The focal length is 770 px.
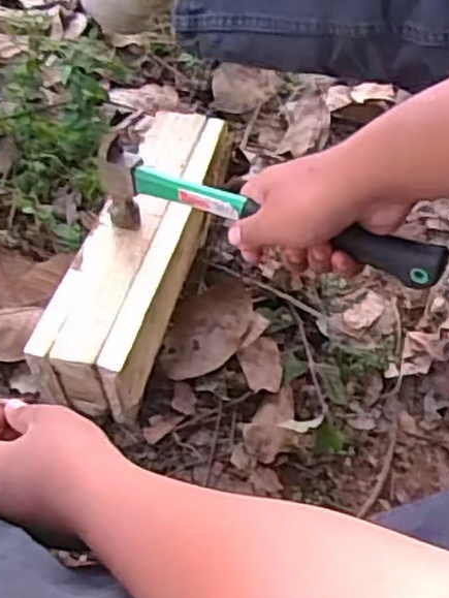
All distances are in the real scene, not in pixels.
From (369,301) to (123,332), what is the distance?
241mm

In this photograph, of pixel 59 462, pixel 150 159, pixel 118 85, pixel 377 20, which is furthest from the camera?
pixel 118 85

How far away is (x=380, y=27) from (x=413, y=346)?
264 millimetres

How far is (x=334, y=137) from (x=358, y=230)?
0.369 meters

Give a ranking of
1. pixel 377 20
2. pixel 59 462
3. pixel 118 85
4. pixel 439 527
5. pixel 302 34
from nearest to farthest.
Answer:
pixel 439 527
pixel 59 462
pixel 377 20
pixel 302 34
pixel 118 85

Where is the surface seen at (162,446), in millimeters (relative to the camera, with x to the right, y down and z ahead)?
(-49, 118, 612)

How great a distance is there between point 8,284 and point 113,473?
325 millimetres

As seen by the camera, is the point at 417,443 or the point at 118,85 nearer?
the point at 417,443

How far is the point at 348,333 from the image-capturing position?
2.219 ft

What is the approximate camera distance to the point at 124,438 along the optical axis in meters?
0.614

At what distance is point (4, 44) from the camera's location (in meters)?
0.795

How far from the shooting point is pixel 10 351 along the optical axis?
2.067 ft

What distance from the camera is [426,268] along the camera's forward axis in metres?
0.482

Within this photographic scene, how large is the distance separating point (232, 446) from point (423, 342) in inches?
7.50

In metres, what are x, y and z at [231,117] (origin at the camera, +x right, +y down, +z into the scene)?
(0.007, -0.189, 0.822)

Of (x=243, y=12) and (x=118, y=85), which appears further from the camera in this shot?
(x=118, y=85)

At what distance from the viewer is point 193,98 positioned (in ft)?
2.756

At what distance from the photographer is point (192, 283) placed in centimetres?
68.7

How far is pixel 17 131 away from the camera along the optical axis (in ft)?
2.478

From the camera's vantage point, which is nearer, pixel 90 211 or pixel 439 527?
pixel 439 527

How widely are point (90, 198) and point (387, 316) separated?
0.293 m

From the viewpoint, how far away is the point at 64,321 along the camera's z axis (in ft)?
1.865

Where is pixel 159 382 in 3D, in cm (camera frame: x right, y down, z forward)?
(-5.4, 7.0, 64.5)
